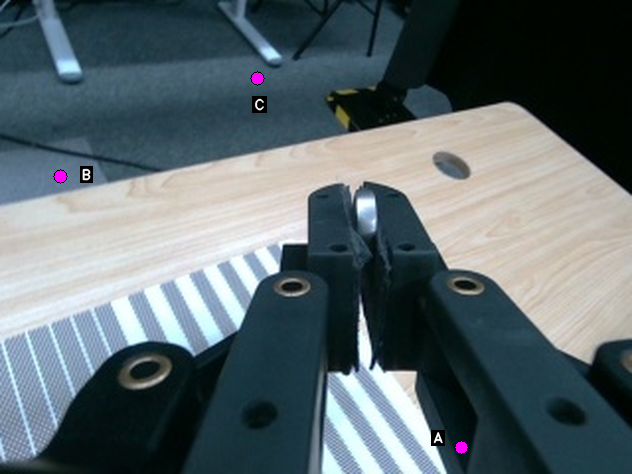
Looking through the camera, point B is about 1.22 meters away.
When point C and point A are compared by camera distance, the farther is point C.
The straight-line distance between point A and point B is 1.38 meters.
